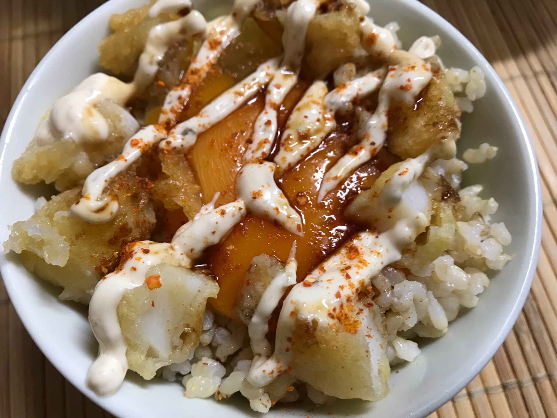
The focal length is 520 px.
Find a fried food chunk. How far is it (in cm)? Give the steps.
Location: (79, 239)
Edge pixels: (24, 264), (151, 205)
Apparent size = sqrt((151 - 24)**2 + (264 - 205)**2) = 140 px
Actual size ~ 3.6 cm
Distance = focal length * actual size / apparent size = 520 * 3.6 / 140 = 13.4 cm
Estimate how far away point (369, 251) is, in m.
0.135
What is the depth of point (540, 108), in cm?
19.0
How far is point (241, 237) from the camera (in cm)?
14.0
